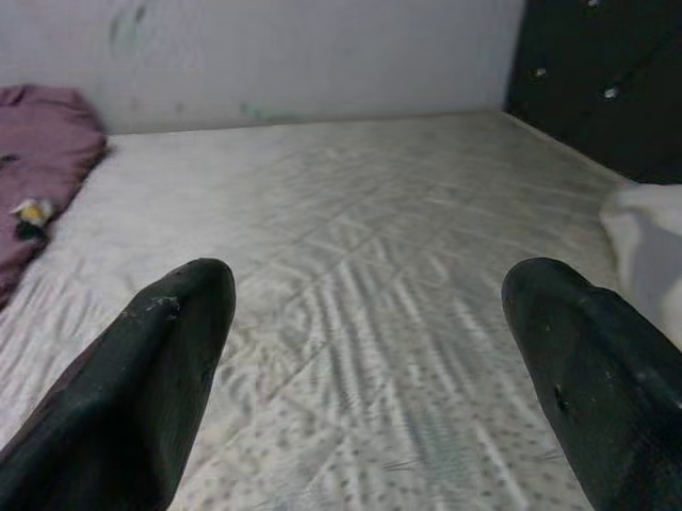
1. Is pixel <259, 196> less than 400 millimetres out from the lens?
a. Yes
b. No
b
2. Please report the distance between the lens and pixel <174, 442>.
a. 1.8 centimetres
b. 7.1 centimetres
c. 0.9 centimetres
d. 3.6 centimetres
b
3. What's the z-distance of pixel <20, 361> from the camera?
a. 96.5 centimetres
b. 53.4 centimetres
b
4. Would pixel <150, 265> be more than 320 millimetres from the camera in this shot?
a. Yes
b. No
a
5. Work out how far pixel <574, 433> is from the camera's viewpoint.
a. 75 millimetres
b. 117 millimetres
a
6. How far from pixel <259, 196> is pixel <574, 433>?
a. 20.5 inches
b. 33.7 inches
b
